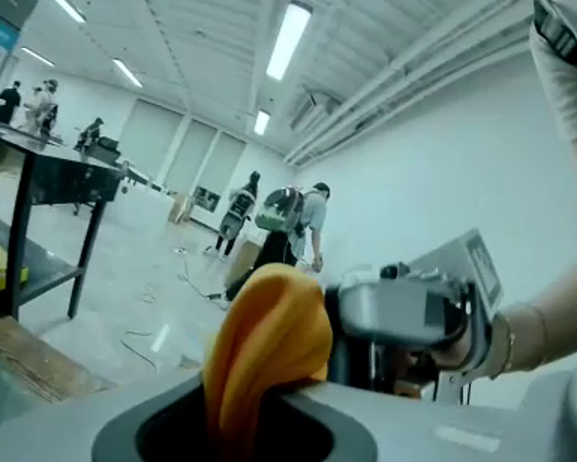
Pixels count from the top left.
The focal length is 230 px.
**Camera-to-surface at (45, 234) range?**
Approx. 1.25 meters

**What's the z-distance of the surface at (152, 275) from the camera?**
Approx. 1.81 meters

**What's the depth to the surface at (318, 117)?**
Approx. 3.32 meters

